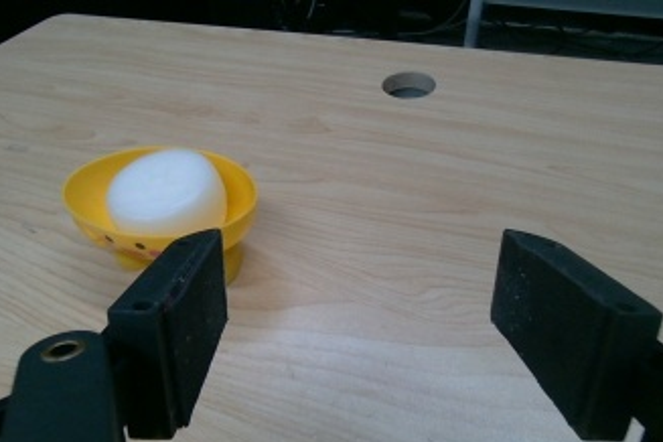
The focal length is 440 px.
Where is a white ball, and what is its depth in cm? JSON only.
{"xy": [167, 191], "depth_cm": 24.1}
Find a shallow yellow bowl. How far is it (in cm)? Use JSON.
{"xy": [134, 248], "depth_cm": 24.0}
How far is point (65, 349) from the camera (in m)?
0.065
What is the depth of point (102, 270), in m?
0.293
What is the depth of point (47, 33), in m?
0.585
